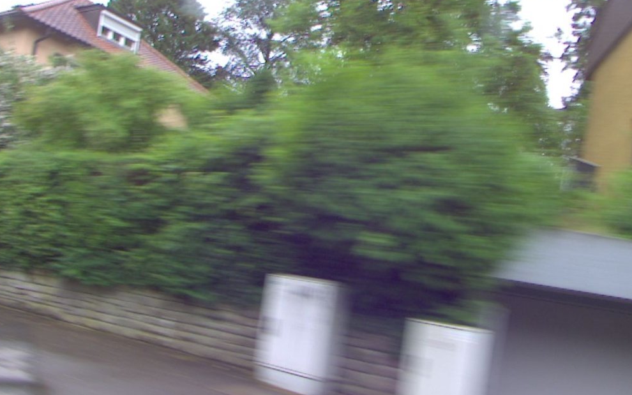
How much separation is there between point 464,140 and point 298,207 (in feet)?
6.39

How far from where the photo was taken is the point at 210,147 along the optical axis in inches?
327

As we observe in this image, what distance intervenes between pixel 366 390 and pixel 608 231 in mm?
4490

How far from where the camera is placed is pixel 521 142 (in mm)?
6235

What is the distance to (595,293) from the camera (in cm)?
787

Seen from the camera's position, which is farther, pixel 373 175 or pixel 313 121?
pixel 313 121

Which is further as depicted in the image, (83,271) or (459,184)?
(83,271)

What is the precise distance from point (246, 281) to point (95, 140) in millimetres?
4794

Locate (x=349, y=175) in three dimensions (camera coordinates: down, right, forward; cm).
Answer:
(-20, 34, 650)

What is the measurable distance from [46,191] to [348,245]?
21.2 ft

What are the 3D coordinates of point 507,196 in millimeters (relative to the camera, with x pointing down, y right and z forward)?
(-4, 1899, 6268)

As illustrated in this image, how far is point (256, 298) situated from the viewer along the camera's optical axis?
8199mm

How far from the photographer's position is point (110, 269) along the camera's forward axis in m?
9.89

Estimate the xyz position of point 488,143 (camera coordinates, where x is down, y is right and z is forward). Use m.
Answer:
(-0.50, 1.72, 6.32)

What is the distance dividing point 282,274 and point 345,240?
4.34ft

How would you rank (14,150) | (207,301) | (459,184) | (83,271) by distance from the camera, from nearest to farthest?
(459,184) < (207,301) < (83,271) < (14,150)

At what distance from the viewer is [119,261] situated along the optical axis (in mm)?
9832

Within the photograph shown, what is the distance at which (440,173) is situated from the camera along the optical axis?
20.2 ft

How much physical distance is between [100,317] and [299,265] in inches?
159

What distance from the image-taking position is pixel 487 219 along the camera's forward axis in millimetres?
6018

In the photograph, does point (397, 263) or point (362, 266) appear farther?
point (362, 266)

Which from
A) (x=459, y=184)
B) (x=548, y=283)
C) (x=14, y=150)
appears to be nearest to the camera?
(x=459, y=184)

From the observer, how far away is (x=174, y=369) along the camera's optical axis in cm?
753
